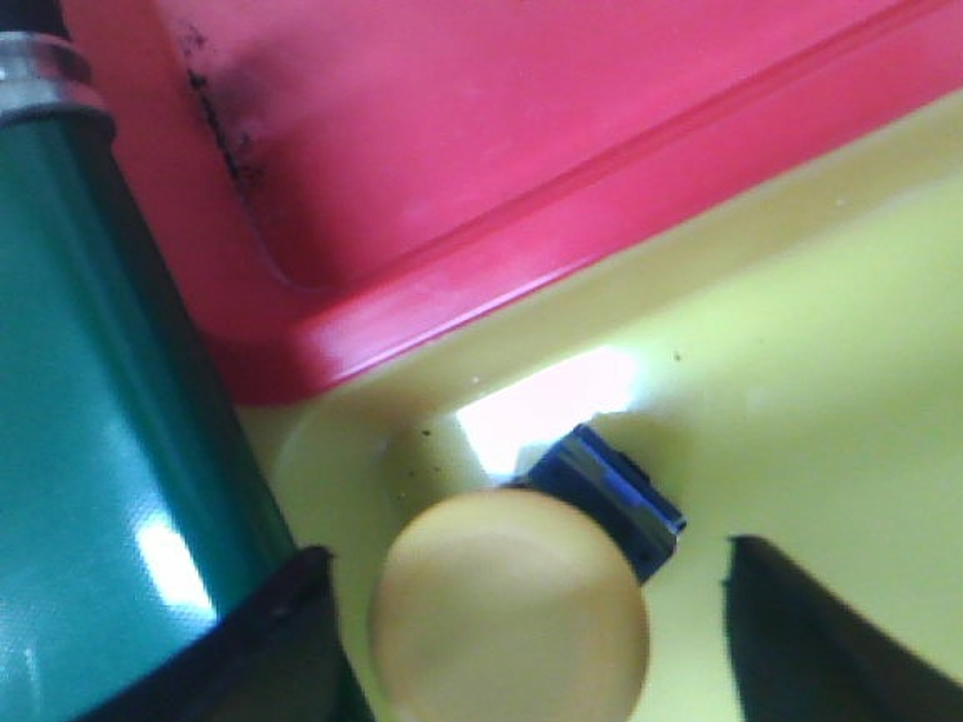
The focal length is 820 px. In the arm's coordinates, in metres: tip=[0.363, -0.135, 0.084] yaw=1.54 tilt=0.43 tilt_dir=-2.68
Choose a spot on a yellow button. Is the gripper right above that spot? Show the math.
Yellow button: pixel (508, 617)
Where the gripper would land: (548, 605)
Error right in the picture: about -0.003 m
Error up in the picture: about 0.002 m
Picture right, in the arm's axes = (cos(yaw), sin(yaw)) = (cos(1.54), sin(1.54)) = (0.031, 1.000)
Picture up, in the arm's axes = (-sin(yaw), cos(yaw)) = (-1.000, 0.031)
Move = error right * picture right + error up * picture up = -0.003 * (0.031, 1.000) + 0.002 * (-1.000, 0.031) = (-0.002, -0.003) m
New position = tip + move = (0.363, -0.135) + (-0.002, -0.003) = (0.361, -0.138) m
Distance to move = sqrt((-0.002)^2 + (-0.003)^2) = 0.004 m
Lined up (within 0.02 m)? 0.004 < 0.02, so yes
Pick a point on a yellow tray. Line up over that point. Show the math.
Yellow tray: pixel (827, 359)
Where the gripper would land: (548, 605)
Error right in the picture: about 0.046 m
Error up in the picture: about 0.036 m
Picture right, in the arm's axes = (cos(yaw), sin(yaw)) = (cos(1.54), sin(1.54)) = (0.031, 1.000)
Picture up, in the arm's axes = (-sin(yaw), cos(yaw)) = (-1.000, 0.031)
Move = error right * picture right + error up * picture up = 0.046 * (0.031, 1.000) + 0.036 * (-1.000, 0.031) = (-0.035, 0.047) m
New position = tip + move = (0.363, -0.135) + (-0.035, 0.047) = (0.328, -0.088) m
Distance to move = sqrt((-0.035)^2 + 0.047^2) = 0.059 m
Lined up before the move (within 0.02 m)? 0.059 >= 0.02, so no
